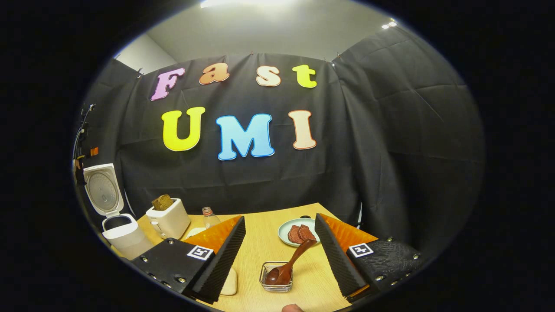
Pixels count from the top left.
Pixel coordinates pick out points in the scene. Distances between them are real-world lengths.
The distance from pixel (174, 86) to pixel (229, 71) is 464 mm.
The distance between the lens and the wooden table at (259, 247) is 421 mm.
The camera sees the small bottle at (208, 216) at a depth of 363 mm.
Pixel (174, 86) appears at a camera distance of 709 mm.
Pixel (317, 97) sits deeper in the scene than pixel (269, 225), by 384 mm.
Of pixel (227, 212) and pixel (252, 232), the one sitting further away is pixel (227, 212).
